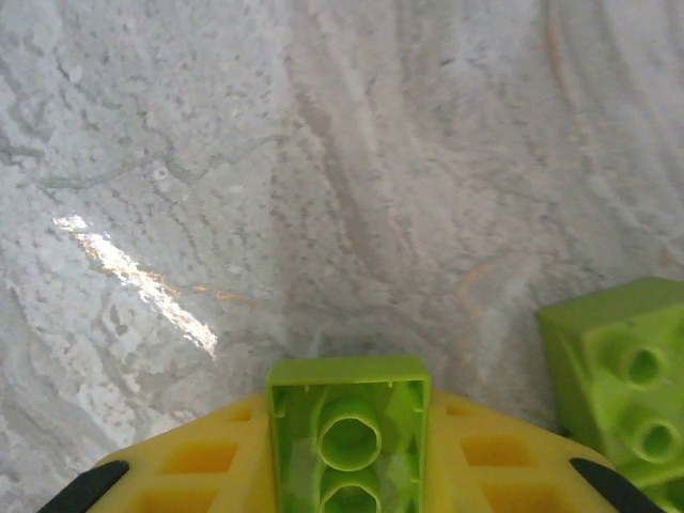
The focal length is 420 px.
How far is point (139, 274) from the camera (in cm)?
9.6
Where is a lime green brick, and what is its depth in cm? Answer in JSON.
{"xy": [347, 416], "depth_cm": 8.0}
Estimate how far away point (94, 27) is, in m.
0.089
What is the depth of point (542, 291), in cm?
10.2
